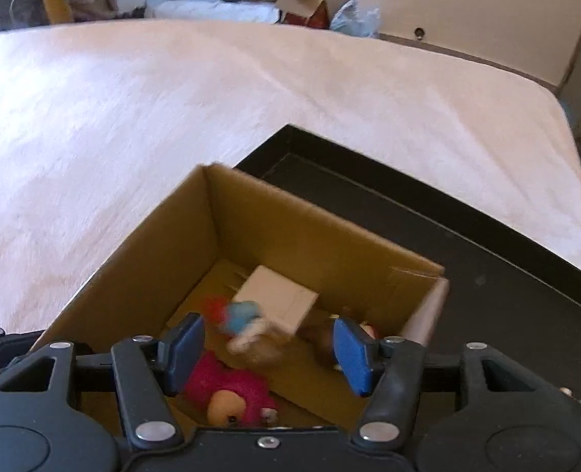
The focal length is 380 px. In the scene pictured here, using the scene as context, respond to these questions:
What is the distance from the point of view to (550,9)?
0.982m

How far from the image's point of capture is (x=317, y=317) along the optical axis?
0.255 meters

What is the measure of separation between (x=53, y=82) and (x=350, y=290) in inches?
21.43

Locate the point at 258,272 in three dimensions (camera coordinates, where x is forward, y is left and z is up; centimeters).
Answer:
(25.7, 2.1, -2.5)

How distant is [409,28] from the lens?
1283mm

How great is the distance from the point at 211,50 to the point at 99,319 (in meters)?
0.445

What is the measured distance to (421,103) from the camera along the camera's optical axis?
0.421m

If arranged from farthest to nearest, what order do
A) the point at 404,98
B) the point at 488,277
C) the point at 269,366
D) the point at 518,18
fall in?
the point at 518,18
the point at 404,98
the point at 488,277
the point at 269,366

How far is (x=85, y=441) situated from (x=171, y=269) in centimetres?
18.9

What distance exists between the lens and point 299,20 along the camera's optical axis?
4.402 ft

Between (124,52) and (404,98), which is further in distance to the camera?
(124,52)

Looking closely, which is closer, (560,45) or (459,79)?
(459,79)

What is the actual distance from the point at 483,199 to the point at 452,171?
0.145ft

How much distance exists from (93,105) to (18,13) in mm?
1228

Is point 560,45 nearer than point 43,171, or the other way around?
point 43,171

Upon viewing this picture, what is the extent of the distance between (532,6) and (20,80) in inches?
62.46

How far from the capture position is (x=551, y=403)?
57mm

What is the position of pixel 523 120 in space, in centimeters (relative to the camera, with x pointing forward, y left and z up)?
(40.5, -30.1, 14.5)

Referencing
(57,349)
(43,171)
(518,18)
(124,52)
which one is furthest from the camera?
(518,18)

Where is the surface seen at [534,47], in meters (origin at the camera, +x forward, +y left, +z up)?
(1.137, -0.981, 0.733)

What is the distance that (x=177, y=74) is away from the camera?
46.3 centimetres

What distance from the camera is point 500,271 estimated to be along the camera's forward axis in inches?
11.33

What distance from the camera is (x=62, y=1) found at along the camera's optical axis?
2.719 feet
